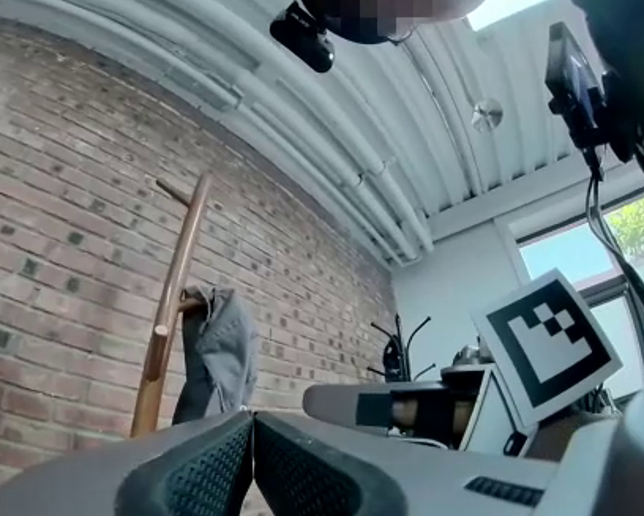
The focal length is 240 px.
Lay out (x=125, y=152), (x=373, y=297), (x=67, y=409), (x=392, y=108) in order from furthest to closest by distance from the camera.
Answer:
(x=373, y=297), (x=392, y=108), (x=125, y=152), (x=67, y=409)

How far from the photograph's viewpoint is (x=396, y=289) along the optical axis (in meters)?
2.403

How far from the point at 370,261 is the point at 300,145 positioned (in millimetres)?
1093

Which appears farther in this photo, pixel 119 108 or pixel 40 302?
pixel 119 108

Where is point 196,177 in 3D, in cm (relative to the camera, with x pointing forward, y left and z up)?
(82.3, 46.2, 32.9)

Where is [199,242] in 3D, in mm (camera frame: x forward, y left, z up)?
(719, 398, 63)

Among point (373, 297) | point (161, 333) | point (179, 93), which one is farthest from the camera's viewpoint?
point (373, 297)

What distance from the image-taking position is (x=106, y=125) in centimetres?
56.2

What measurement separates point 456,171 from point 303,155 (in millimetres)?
1347

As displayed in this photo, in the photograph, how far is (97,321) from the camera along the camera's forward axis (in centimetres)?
36.9

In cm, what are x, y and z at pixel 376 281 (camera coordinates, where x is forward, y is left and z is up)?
(206.6, -46.2, -19.3)

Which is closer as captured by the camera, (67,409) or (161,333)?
(161,333)

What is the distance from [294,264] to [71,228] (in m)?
0.897

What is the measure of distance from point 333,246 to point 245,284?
862mm

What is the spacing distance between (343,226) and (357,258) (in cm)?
26.4

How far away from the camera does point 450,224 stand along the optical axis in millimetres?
2287

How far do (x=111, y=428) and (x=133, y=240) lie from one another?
1.628 ft

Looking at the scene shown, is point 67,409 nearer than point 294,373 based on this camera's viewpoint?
Yes

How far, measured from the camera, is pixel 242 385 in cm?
24.6

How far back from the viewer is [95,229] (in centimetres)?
43.9

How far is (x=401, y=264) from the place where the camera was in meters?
2.327

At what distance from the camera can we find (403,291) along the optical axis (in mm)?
2363

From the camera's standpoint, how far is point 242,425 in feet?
0.263
